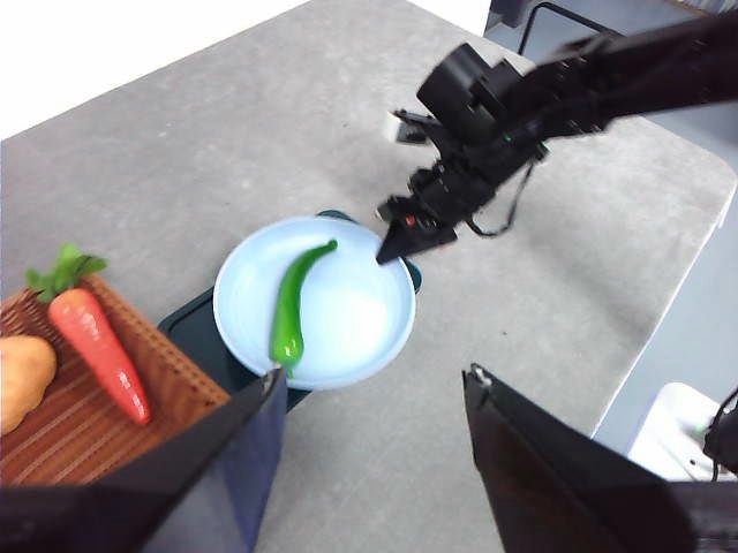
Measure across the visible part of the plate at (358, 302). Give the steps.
True span: about 19.4 cm
Edges: (213, 302), (414, 302)
Span in the image = 414 - 213 = 201 px
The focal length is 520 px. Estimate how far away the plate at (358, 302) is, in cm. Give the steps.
Depth = focal length * true span / span in the image = 520 * 19.4 / 201 = 50.2 cm
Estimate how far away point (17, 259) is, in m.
0.576
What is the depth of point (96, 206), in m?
0.632
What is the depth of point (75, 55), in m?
0.692
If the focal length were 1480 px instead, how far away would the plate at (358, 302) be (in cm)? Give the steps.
Depth = focal length * true span / span in the image = 1480 * 19.4 / 201 = 142.8 cm
